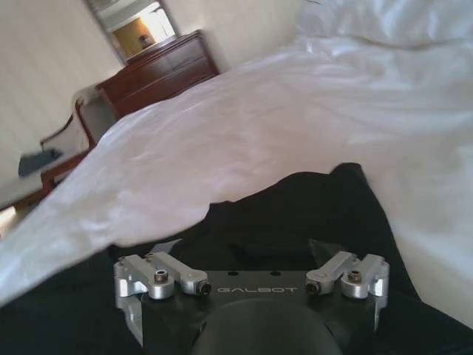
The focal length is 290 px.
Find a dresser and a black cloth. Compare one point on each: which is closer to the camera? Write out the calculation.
Dresser: pixel (163, 72), depth: about 280.7 cm
Black cloth: pixel (268, 231), depth: about 31.3 cm
Depths: 31.3 < 280.7
Closer: black cloth
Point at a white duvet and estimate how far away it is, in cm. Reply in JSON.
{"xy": [334, 99], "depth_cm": 50.9}
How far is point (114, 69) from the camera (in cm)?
317.8
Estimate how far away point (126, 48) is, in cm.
305.4
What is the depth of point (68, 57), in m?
3.101
